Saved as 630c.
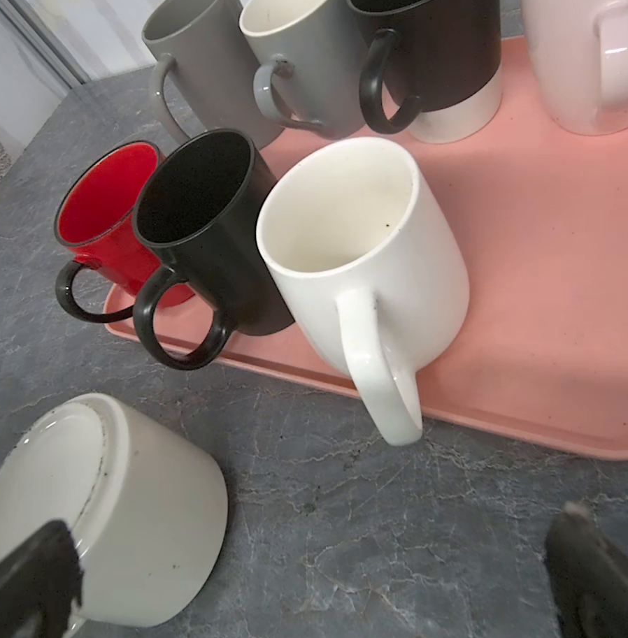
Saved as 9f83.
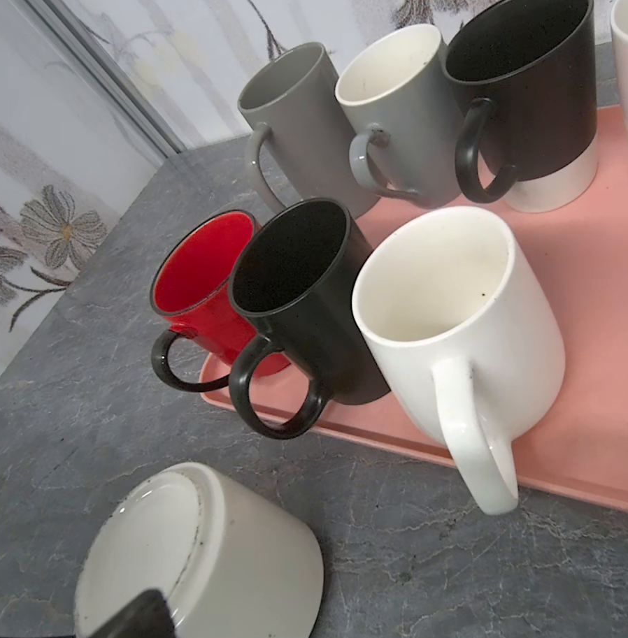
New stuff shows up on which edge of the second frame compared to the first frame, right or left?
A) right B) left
B

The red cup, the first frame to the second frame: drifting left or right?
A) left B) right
B

